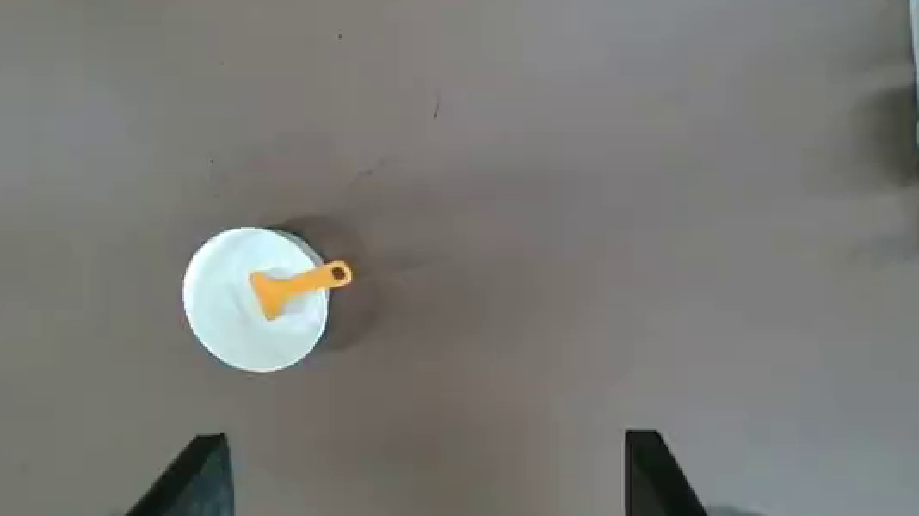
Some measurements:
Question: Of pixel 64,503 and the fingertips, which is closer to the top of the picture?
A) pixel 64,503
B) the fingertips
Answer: B

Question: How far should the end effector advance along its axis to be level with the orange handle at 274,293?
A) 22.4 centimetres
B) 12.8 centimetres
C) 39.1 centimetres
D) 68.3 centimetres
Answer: C

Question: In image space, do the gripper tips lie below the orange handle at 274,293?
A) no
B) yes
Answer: B

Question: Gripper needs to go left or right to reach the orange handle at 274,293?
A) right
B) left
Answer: B

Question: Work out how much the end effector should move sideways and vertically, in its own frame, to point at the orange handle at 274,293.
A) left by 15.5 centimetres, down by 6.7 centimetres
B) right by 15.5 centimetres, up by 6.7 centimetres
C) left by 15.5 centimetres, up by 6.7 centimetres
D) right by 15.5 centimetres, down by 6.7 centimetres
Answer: A

